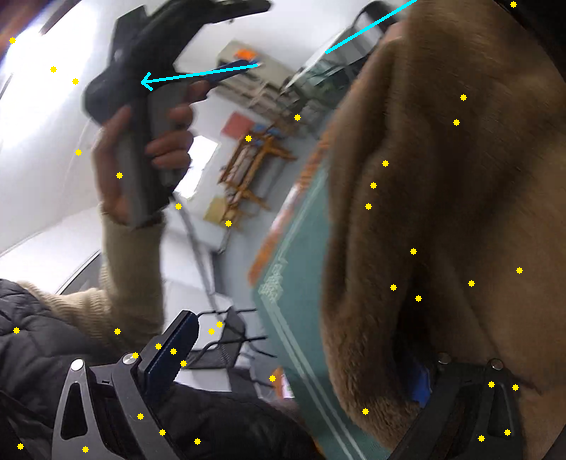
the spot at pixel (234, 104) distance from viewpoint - 3.52 metres.
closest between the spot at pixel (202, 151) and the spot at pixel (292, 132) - The spot at pixel (292, 132).
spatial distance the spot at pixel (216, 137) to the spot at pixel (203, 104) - 0.80 metres.
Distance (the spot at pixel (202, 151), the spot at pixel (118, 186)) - 4.41 metres.
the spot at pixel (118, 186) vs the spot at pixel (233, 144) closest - The spot at pixel (118, 186).
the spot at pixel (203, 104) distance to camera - 3.39 metres.
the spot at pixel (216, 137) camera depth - 3.77 metres.
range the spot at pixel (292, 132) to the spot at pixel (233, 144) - 1.29 metres.
